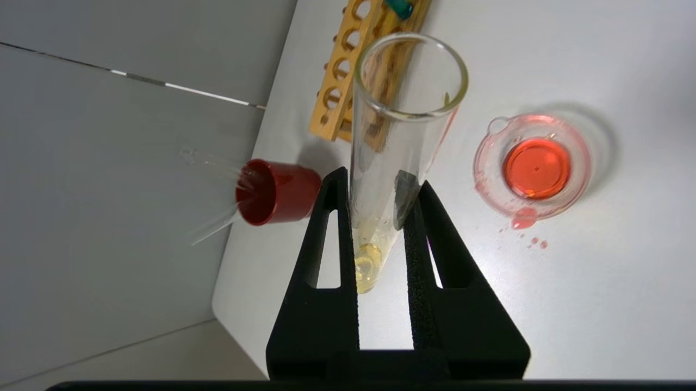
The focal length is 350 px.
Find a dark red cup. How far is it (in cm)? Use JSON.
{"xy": [279, 186], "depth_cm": 40.6}
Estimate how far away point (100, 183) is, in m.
0.434
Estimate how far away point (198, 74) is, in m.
0.464
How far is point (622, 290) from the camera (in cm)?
28.2
